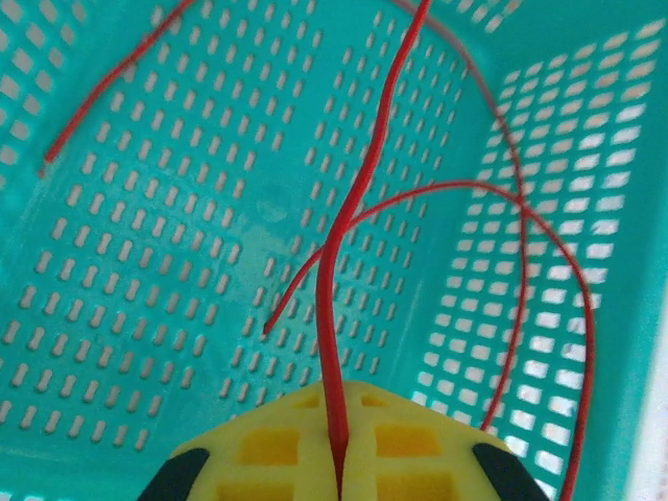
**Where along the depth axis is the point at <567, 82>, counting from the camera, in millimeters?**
I'd estimate 206mm.

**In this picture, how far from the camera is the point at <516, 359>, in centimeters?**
About 18cm.

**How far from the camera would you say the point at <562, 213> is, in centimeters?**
It's roughly 18cm from the lens.

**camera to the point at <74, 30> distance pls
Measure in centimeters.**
Close to 16cm.

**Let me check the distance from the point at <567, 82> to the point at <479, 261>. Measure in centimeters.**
They're about 10cm apart.

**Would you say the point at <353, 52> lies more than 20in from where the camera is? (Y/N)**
N

